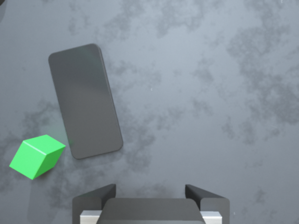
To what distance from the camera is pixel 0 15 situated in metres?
0.21

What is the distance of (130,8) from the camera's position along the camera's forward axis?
0.21 m

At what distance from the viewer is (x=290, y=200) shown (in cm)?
21.0

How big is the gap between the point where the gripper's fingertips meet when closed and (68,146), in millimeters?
144

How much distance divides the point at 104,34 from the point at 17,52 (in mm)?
134

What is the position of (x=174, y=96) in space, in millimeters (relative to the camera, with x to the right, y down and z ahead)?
(38, -24, 208)

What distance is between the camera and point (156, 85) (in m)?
0.21

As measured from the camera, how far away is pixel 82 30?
0.682 ft

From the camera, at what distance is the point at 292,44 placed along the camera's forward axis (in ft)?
0.67

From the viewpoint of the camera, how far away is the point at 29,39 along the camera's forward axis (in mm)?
209

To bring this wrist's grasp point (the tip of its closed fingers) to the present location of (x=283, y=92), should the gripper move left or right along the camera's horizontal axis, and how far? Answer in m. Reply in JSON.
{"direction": "right", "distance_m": 0.196}

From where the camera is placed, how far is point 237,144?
0.686 ft

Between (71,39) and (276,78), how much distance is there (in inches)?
12.06

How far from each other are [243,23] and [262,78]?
3.33 inches

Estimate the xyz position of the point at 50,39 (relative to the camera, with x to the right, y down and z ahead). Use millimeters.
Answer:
(-148, -109, 209)

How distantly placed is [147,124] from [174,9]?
172 millimetres

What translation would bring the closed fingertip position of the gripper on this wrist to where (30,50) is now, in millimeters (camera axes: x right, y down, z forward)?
(-178, -172, 66)

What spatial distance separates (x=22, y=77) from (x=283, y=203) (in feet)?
1.43

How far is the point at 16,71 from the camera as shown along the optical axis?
0.21m

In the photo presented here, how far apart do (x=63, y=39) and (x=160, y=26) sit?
145mm

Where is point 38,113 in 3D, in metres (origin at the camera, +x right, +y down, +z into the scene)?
(-0.168, 0.002, 0.213)
